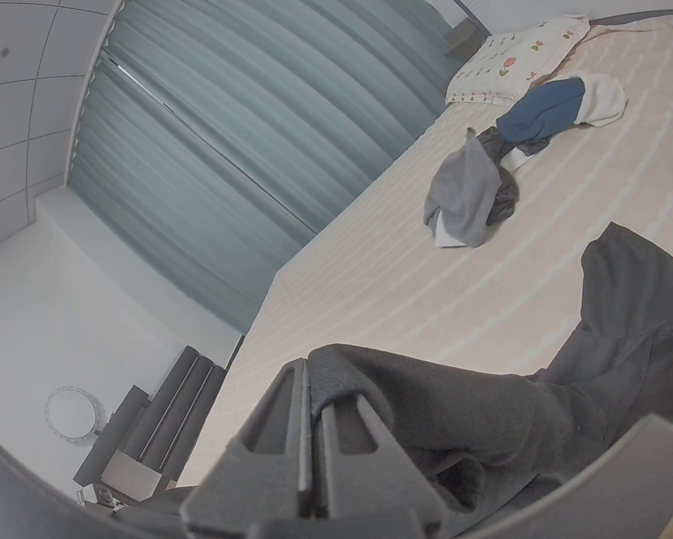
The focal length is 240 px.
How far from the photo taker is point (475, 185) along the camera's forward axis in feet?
1.34

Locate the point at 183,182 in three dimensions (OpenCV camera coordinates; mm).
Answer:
(-1248, -688, 1664)

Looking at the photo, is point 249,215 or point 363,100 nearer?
point 363,100

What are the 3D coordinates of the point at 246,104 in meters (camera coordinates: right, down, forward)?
(-0.580, -1.089, 1.320)

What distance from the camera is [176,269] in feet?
7.25

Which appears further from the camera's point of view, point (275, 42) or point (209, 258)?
point (209, 258)

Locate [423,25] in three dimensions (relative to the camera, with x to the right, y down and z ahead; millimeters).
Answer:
(598, -1442, 1016)

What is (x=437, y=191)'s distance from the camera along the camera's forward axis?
0.50 metres

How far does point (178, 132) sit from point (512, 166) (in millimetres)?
2027

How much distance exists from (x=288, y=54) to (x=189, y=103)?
80.9 cm

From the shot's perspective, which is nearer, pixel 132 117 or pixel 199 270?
pixel 132 117

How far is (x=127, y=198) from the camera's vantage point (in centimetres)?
177.3

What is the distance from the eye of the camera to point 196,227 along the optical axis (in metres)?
1.90

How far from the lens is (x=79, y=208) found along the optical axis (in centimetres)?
175.5

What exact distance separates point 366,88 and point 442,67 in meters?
0.55

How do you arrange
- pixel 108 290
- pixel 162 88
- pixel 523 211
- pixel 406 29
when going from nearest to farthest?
1. pixel 523 211
2. pixel 406 29
3. pixel 162 88
4. pixel 108 290

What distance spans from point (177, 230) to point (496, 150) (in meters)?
2.35

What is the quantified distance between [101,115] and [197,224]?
1.45m

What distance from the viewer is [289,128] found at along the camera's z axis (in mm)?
1413

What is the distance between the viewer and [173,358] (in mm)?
2219

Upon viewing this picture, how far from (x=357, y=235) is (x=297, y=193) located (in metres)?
0.88

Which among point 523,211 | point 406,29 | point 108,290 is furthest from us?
point 108,290

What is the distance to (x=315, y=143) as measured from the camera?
1.47 metres
